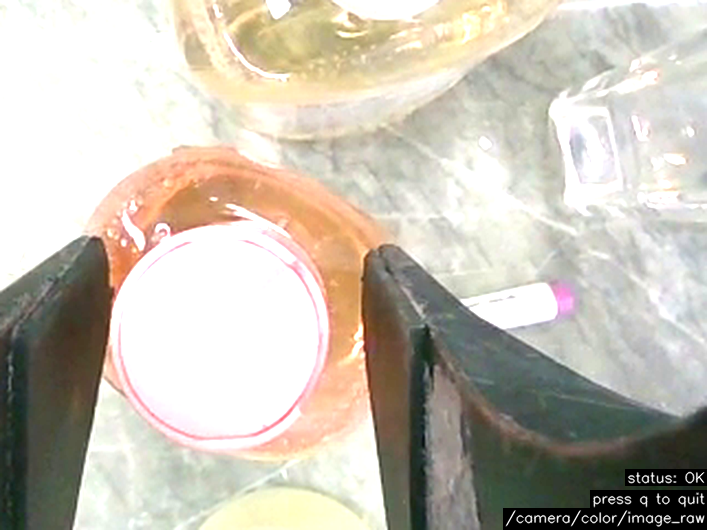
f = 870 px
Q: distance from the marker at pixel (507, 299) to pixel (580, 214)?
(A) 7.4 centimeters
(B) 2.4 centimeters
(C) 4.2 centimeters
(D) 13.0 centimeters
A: C
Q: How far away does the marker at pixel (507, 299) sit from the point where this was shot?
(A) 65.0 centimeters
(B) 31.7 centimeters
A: B
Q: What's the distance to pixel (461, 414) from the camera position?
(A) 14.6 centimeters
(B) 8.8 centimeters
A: B
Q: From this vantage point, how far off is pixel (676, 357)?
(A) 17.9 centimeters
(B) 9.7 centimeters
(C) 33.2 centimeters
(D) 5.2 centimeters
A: C
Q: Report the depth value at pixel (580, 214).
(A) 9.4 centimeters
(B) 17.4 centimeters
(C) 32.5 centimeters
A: C
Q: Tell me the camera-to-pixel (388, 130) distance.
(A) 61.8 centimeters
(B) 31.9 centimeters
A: B
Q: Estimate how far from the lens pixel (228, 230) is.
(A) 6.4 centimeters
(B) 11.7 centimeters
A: B
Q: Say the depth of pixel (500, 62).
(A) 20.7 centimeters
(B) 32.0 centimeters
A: B
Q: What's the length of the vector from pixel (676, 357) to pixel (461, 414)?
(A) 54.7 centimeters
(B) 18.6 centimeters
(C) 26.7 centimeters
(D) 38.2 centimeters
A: C
